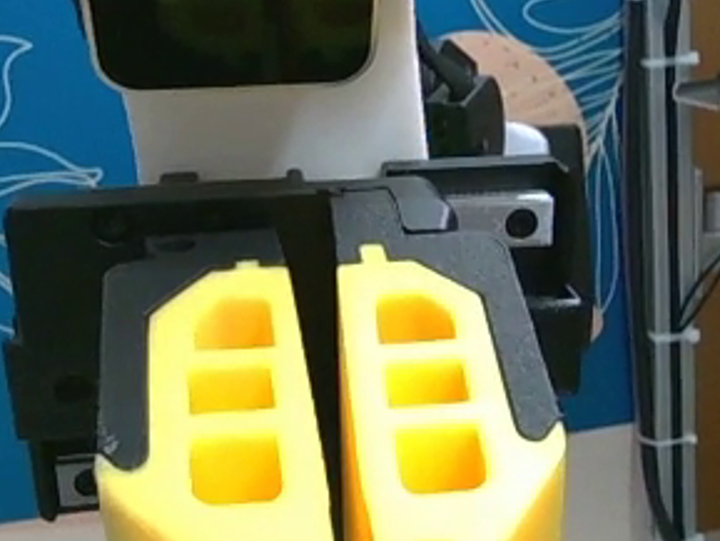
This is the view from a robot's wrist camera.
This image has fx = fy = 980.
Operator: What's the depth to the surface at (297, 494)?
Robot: 10.9 centimeters
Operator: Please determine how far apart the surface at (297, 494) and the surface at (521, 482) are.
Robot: 2.5 centimeters
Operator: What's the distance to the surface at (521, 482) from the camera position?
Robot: 11.1 centimeters
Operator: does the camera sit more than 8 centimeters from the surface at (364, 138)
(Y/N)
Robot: Y
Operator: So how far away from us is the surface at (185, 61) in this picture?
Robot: 14.3 centimeters
